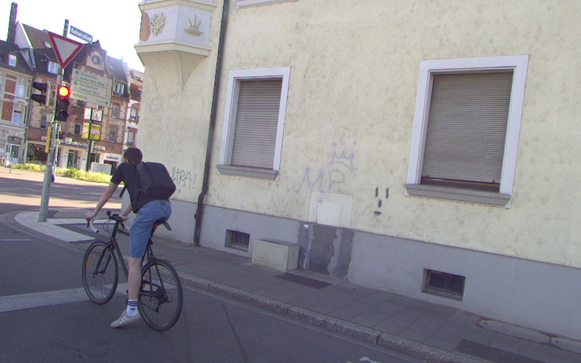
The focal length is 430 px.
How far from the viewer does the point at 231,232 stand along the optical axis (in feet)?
28.7

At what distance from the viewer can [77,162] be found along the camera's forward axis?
62.0 metres

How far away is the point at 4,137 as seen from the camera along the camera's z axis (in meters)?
53.6

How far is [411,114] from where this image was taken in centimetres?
684

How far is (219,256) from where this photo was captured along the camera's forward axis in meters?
8.22

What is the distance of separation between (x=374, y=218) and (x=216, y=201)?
11.4 ft

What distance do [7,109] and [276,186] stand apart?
189ft

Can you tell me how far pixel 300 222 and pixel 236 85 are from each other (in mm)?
3153

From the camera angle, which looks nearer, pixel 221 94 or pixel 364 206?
pixel 364 206

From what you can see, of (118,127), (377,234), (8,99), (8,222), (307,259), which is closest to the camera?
(377,234)

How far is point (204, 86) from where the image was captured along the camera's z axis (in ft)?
30.9

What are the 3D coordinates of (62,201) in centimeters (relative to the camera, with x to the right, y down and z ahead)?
(-843, 73, 1622)

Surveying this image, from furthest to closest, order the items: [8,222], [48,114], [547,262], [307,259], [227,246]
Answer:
[48,114] > [8,222] > [227,246] > [307,259] > [547,262]

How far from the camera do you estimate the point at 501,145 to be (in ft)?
20.5

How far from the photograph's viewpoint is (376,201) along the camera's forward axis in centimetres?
707

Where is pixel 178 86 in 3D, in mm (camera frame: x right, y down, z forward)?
(-2496, -2053, 9786)

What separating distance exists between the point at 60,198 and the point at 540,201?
1690cm

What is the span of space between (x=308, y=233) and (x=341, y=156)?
1.44 m

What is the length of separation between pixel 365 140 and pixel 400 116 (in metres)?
0.70

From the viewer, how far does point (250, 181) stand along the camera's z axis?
8538mm

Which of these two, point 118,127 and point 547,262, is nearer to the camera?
point 547,262

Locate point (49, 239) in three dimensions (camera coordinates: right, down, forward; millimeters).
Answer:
(-4706, 1098, 8535)

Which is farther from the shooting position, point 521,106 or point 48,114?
point 48,114
